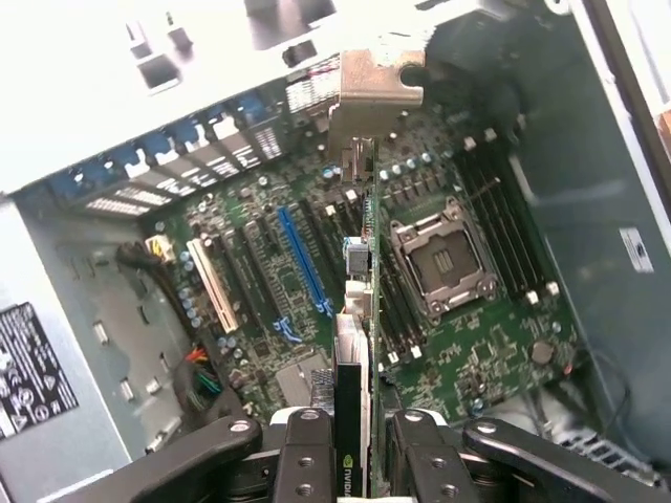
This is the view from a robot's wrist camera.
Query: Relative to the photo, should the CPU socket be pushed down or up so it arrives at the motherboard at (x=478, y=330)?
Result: down
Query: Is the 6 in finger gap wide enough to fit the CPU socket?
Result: yes
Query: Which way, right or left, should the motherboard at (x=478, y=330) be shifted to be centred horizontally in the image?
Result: left
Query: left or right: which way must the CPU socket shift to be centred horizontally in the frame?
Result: left
